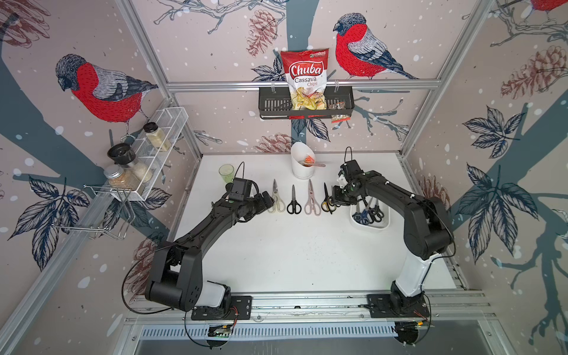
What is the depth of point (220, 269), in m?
0.877
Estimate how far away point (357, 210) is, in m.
0.988
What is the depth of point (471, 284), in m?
0.830
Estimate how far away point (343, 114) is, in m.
0.916
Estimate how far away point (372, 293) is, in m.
0.766
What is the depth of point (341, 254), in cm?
87.2
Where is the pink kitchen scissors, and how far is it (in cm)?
(312, 207), 100.3 cm
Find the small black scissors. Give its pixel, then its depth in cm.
(294, 207), 100.2 cm
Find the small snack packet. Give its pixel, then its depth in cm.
(336, 118), 91.0 cm
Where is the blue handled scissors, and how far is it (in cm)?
(361, 217), 94.8 cm
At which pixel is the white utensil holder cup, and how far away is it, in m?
(303, 159), 1.111 m
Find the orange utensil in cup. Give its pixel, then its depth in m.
(309, 161), 1.086 m
